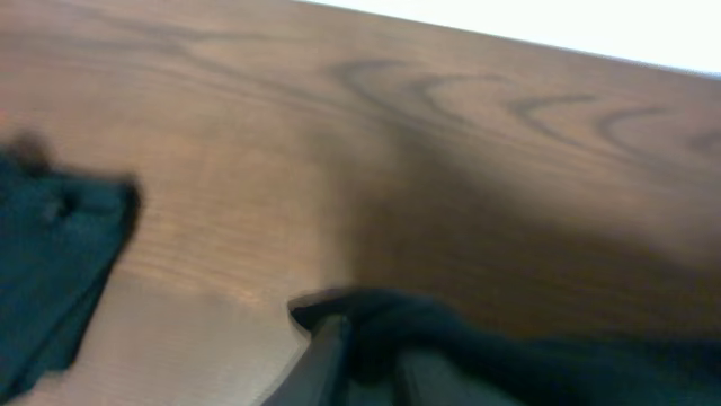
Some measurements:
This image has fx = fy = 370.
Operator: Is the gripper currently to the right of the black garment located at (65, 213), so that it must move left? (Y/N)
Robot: Y
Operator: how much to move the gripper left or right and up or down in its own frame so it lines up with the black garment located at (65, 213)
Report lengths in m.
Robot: left: 0.239, down: 0.063
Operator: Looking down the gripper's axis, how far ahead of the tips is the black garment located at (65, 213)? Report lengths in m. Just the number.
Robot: 0.186
